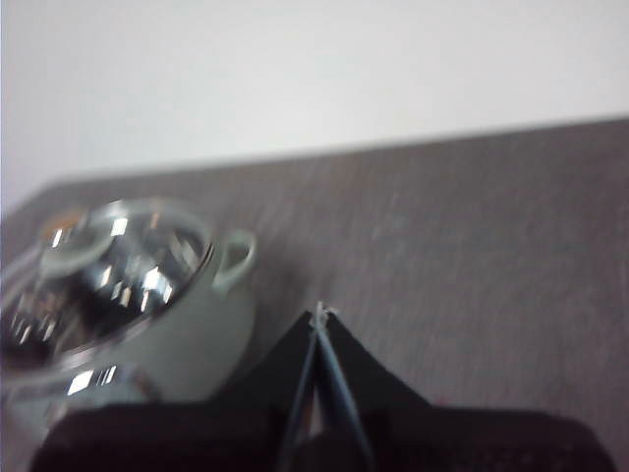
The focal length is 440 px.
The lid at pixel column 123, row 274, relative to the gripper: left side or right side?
left

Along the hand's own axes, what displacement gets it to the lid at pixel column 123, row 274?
0.225 m left / 0.153 m down / 0.339 m forward

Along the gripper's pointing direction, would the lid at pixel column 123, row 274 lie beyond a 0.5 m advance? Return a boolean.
false

